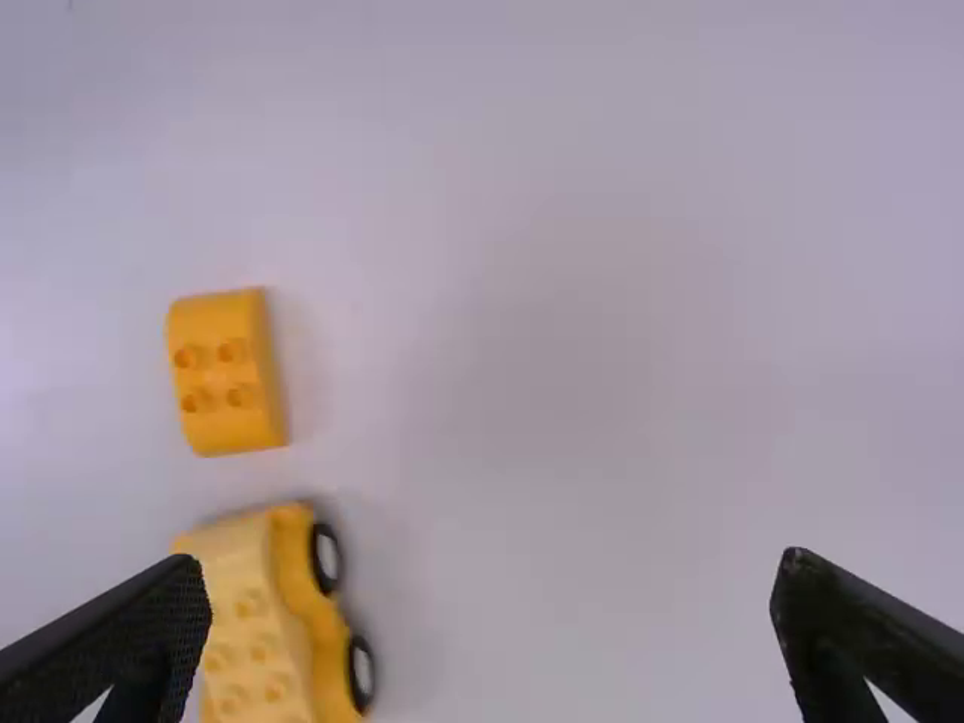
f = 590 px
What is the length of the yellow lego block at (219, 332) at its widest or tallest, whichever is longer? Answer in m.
I make the yellow lego block at (219, 332) about 0.058 m.

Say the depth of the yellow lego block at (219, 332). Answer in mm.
Looks like 207 mm.

